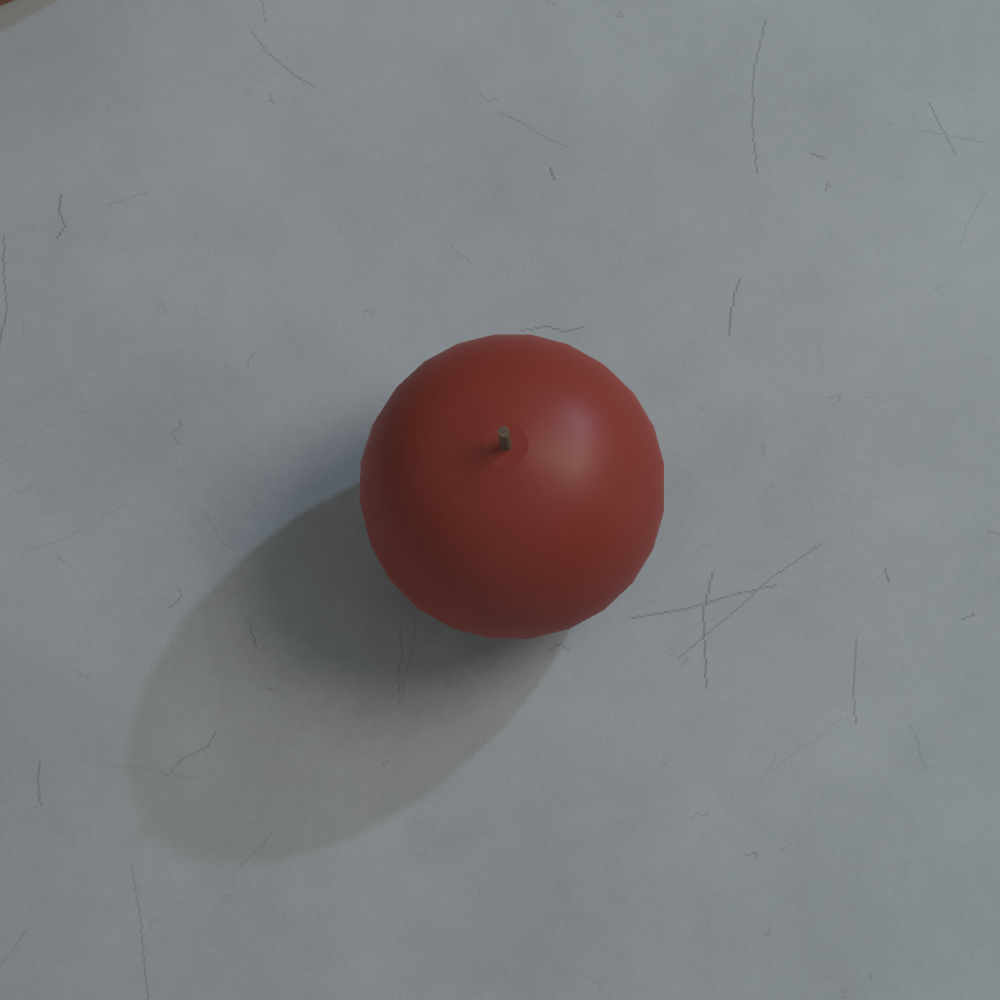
[request] Find out if point column 645, row 531 is farther than 60 in from the camera
[reply] nope
[request] How far away does point column 723, row 30 sit from the point where this was shot in inches? No need to be exact.
[reply] 34
[request] Range to point column 353, row 246 in inches? No need to be exact.
[reply] 34
